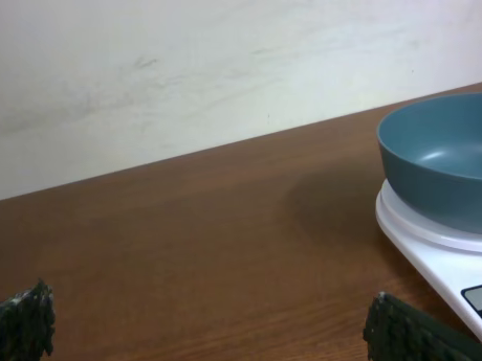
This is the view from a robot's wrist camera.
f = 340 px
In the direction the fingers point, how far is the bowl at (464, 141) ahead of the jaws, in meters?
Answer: 0.265 meters
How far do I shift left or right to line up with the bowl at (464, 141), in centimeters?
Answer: Right by 25.8 centimeters
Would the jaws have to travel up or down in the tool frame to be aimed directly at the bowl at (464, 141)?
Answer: Down
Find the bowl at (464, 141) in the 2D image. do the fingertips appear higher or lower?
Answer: Lower
